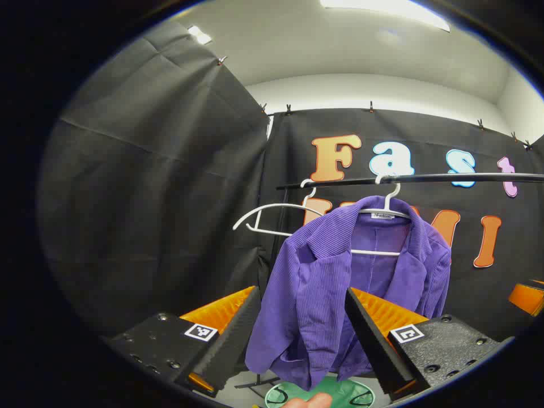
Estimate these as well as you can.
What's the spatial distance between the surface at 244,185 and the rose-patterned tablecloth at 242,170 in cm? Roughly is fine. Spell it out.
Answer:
not in frame
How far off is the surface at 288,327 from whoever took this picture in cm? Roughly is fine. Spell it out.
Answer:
thirty centimetres
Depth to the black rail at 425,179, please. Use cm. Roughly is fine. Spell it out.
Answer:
twenty-six centimetres
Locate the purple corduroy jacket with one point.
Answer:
334,284
